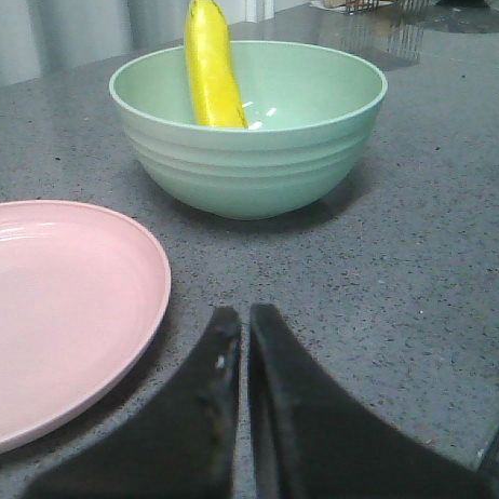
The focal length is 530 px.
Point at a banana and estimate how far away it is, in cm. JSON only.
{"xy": [214, 88], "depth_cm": 41.9}
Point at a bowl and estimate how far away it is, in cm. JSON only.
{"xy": [312, 98], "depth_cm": 46.0}
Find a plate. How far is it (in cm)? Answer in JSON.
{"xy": [31, 304], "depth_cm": 31.6}
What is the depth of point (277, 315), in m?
0.105
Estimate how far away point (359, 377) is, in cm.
27.7
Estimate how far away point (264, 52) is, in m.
0.472
